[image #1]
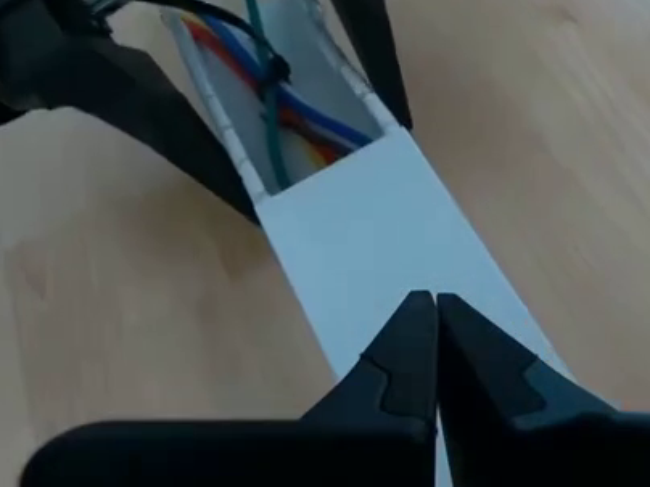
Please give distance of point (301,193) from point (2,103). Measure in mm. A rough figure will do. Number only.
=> 93
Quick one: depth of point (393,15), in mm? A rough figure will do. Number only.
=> 237
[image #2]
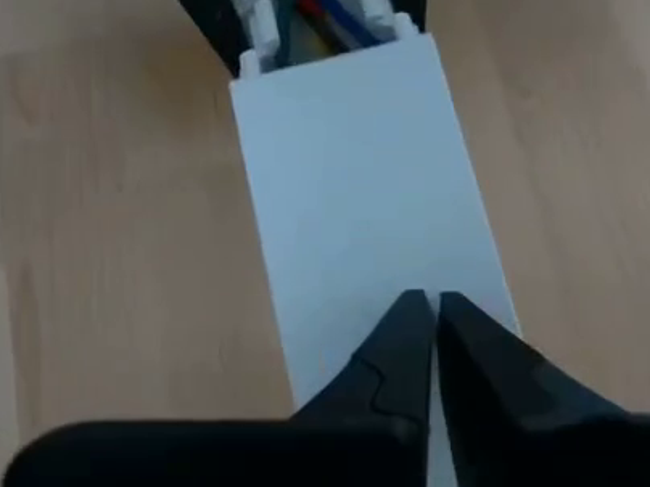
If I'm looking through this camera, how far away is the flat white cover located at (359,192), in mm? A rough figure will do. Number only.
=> 112
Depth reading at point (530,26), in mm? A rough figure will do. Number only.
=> 177
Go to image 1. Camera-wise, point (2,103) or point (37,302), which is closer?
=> point (2,103)
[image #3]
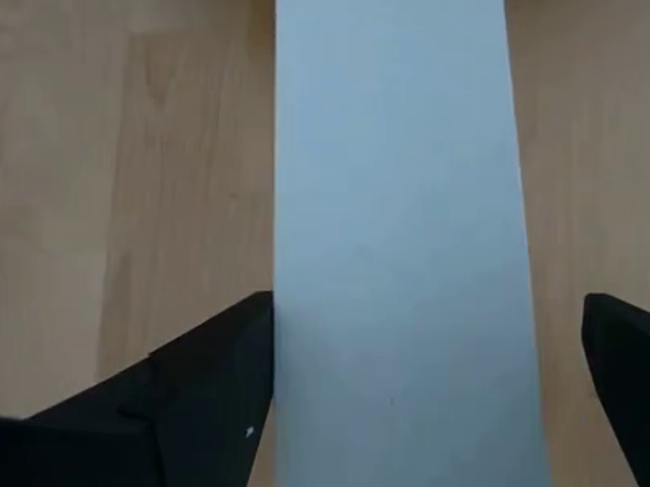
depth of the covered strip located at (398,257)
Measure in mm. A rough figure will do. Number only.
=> 98
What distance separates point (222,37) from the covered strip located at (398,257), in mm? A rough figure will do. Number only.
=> 124
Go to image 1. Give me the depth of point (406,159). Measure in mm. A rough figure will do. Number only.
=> 155
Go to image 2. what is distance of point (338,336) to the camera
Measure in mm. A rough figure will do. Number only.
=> 105
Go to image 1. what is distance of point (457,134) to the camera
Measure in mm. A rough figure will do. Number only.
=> 209
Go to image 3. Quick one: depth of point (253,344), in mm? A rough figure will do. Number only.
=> 91
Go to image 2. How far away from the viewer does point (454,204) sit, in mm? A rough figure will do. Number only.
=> 111
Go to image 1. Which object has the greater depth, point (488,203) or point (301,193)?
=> point (488,203)
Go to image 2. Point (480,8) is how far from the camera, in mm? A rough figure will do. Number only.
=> 181
